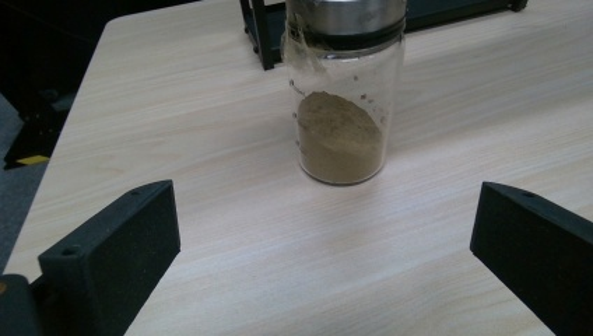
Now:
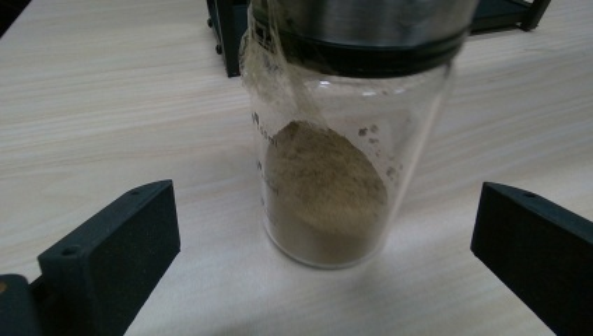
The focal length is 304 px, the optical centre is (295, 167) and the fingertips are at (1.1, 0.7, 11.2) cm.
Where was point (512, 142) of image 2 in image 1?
[487, 101]
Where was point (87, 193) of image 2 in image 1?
[178, 152]
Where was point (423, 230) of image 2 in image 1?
[410, 162]
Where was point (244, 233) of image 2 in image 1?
[285, 168]
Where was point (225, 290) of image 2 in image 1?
[275, 199]
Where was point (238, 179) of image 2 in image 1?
[279, 138]
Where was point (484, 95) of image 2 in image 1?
[470, 69]
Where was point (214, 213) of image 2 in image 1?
[264, 158]
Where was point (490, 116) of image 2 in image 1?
[472, 84]
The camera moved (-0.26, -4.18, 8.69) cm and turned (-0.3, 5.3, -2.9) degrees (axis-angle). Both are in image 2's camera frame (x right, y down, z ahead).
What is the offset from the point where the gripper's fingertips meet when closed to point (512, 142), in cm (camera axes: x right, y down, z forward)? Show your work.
Match in image 1: (487, 101)
Lens distortion: small
With the camera's turn undone = (487, 101) rotated by (0.3, -5.3, 2.9) degrees = (453, 111)
Parallax in x = 453 − 512 = -59 px
Pixels from centre = 453 − 295 = 158 px
Depth = (focal length × move right − pixels from centre × move ahead) ÷ parallax = (304 × (-0.26) − 158 × 8.69) ÷ (-59) = (-79.04 − 1373.02) ÷ (-59) = -1452.06 ÷ (-59) = 24.6 cm
Right of the camera ≈ 17.8 cm
Down from the camera ≈ -2.1 cm
From the fingertips = (right, down, depth) − fingertips = (17.8, -2.1, 24.6) − (1.1, 0.7, 11.2) = (16.7, -2.8, 13.4) cm
If I closed now, would that point be between the fingertips? no
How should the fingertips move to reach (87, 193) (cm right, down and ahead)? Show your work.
Match in image 1: (178, 152)
Lens distortion: small
With the camera's turn undone = (178, 152) rotated by (0.3, -5.3, 2.9) degrees = (145, 143)
Parallax in x = 145 − 87 = 58 px
Pixels from centre = 145 − 295 = -150 px
Depth = (focal length × move right − pixels from centre × move ahead) ÷ parallax = (304 × (-0.26) − (-150) × 8.69) ÷ 58 = (-79.04 − (-1303.5)) ÷ 58 = 1224.46 ÷ 58 = 21.1 cm
Right of the camera ≈ -14.6 cm
Down from the camera ≈ 1.9 cm
From the fingertips = (right, down, depth) − fingertips = (-14.6, 1.9, 21.1) − (1.1, 0.7, 11.2) = (-15.7, 1.2, 9.9) cm
If I closed now, would that point be between the fingertips? no
